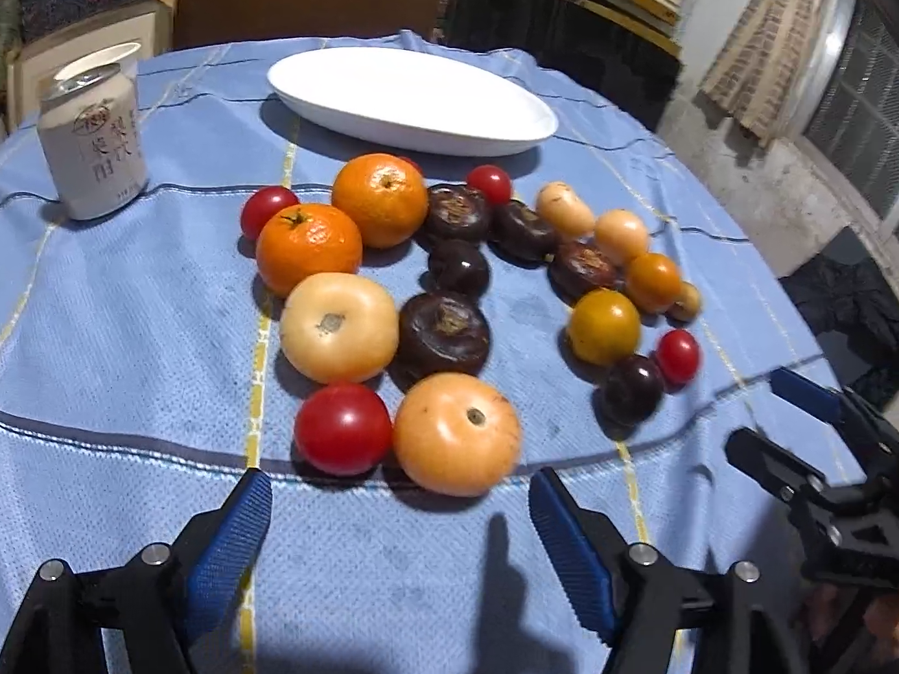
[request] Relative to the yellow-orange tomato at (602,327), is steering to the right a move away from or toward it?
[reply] toward
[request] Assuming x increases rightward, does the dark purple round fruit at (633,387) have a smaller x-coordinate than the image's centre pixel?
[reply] no
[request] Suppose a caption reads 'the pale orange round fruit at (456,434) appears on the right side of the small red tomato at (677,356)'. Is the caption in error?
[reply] yes
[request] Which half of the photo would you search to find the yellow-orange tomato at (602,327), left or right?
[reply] right
